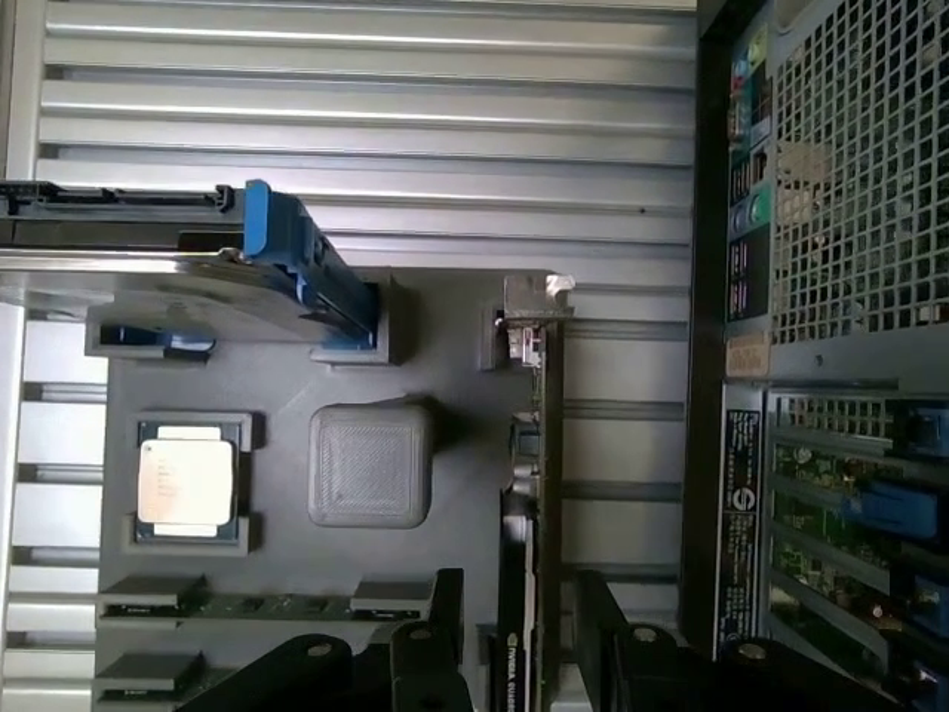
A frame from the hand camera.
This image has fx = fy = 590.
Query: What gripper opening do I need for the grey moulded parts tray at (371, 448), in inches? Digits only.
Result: 1.1
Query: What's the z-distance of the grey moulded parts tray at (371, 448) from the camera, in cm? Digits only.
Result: 13.6
